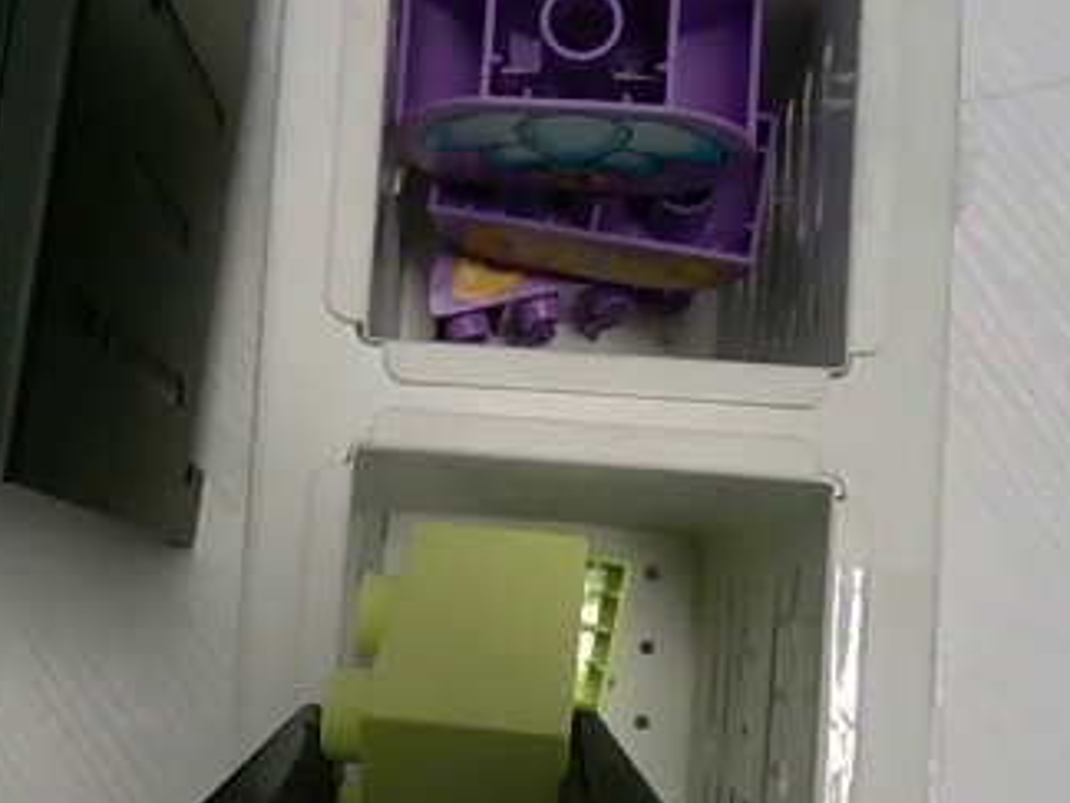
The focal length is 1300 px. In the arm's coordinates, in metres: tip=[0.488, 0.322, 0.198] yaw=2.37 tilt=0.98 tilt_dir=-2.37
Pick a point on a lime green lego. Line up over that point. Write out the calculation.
Lime green lego: at (457, 722)
Where the gripper would land: (451, 738)
Gap right in the picture ≈ 0.001 m
Gap up in the picture ≈ 0.002 m
Picture right, in the arm's axes = (cos(yaw), sin(yaw)) = (cos(2.37), sin(2.37)) = (-0.717, 0.697)
Picture up, in the arm's axes = (-sin(yaw), cos(yaw)) = (-0.697, -0.717)
Move = gap right × picture right + gap up × picture up = 0.001 × (-0.717, 0.697) + 0.002 × (-0.697, -0.717) = (-0.002, -0.001) m
Goal = tip + move = (0.488, 0.322) + (-0.002, -0.001) = (0.486, 0.321) m
Length of the move = √((-0.002)² + (-0.001)²) = 0.002 m
Lined up already (within 0.02 m)? 0.002 < 0.02, so yes
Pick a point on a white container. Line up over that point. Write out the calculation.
White container: at (751, 451)
Where the gripper would land: (451, 738)
Gap right in the picture ≈ 0.044 m
Gap up in the picture ≈ 0.043 m
Picture right, in the arm's axes = (cos(yaw), sin(yaw)) = (cos(2.37), sin(2.37)) = (-0.717, 0.697)
Picture up, in the arm's axes = (-sin(yaw), cos(yaw)) = (-0.697, -0.717)
Move = gap right × picture right + gap up × picture up = 0.044 × (-0.717, 0.697) + 0.043 × (-0.697, -0.717) = (-0.062, 0.000) m
Goal = tip + move = (0.488, 0.322) + (-0.062, 0.000) = (0.426, 0.322) m
Length of the move = √((-0.062)² + 0.000²) = 0.062 m
Lined up already (within 0.02 m)? 0.062 ≥ 0.02, so no
